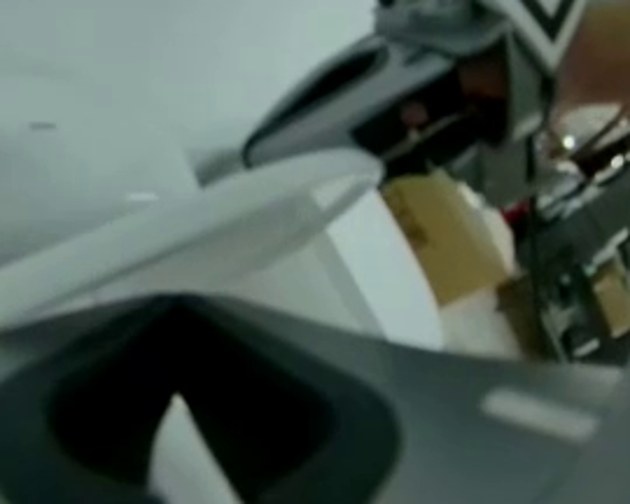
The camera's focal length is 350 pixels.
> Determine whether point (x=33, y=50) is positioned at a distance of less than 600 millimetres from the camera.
Yes.
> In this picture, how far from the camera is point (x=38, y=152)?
Point (x=38, y=152) sits about 198 millimetres away.
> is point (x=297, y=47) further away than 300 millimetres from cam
Yes.
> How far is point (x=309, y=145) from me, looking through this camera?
163 millimetres or so.
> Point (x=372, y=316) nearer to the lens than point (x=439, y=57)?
No.
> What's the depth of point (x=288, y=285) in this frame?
That's 929 millimetres.
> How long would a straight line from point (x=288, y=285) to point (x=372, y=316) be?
It's about 217 millimetres.
